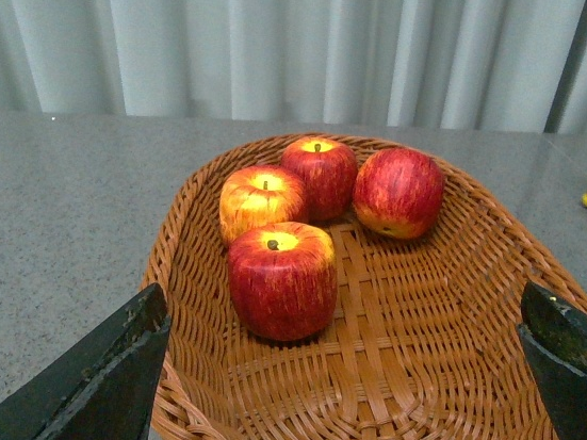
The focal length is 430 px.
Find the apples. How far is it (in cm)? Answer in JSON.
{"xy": [282, 279], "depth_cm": 23.3}
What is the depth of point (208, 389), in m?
0.212
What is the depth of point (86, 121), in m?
0.628
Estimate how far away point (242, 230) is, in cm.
29.7
